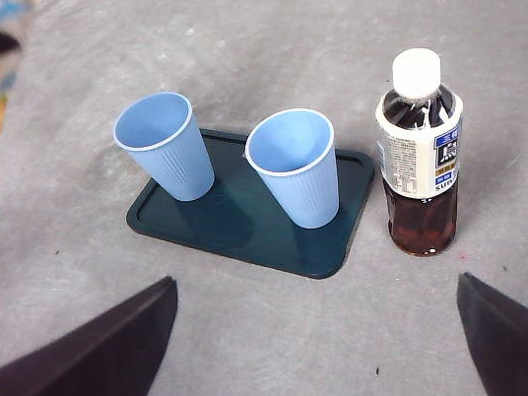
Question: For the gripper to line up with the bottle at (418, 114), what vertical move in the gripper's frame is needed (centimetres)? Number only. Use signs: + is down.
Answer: -0.7

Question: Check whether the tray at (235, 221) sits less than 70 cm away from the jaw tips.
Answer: Yes.

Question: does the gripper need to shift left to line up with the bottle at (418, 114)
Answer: No.

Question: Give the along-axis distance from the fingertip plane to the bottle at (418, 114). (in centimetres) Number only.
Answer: 19.0

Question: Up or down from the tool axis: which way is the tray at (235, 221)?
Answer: down

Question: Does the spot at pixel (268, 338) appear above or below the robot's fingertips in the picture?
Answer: Below.

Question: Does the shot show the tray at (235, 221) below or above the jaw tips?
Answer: Above.

